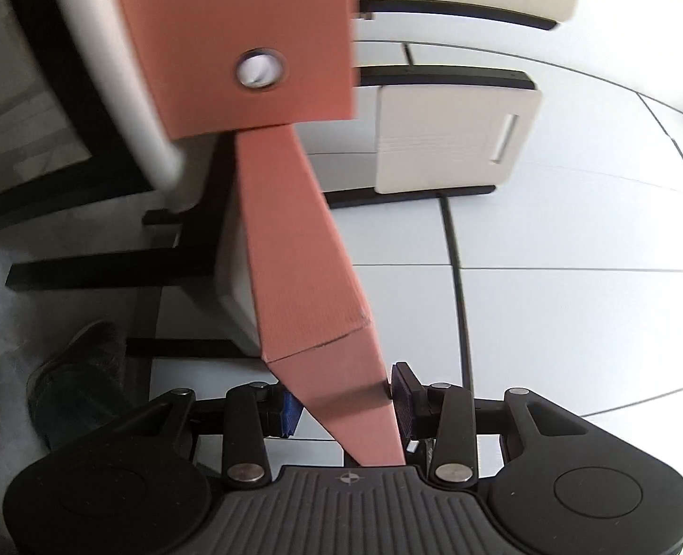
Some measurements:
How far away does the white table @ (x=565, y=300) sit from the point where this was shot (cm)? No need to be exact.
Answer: It's about 70 cm away.
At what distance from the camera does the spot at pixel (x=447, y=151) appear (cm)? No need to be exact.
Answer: Depth: 60 cm.
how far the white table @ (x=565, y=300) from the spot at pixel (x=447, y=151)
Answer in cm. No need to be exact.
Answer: Approximately 44 cm.
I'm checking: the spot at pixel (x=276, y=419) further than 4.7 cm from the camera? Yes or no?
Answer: yes
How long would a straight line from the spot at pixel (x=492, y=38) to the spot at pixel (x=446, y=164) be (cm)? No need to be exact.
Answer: Somewhere around 100 cm.
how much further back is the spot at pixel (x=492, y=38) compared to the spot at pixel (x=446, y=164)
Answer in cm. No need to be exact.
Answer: 48 cm.
